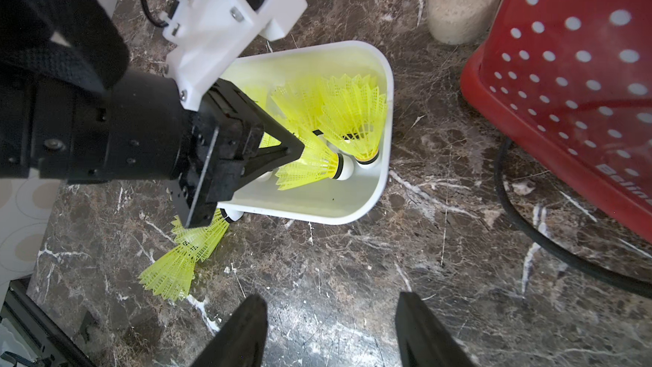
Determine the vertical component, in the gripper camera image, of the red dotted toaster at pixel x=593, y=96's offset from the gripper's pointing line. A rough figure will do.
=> Up by 6 centimetres.
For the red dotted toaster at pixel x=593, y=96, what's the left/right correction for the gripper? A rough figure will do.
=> Right by 13 centimetres.
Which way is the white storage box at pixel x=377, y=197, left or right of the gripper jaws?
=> Right.
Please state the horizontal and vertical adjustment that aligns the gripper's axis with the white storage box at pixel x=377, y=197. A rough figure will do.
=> Right by 4 centimetres, down by 3 centimetres.
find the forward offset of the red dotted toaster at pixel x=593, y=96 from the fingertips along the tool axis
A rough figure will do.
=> About 7 centimetres.
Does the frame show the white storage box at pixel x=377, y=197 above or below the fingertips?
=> Above.
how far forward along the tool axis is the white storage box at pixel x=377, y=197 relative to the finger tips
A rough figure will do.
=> About 11 centimetres.
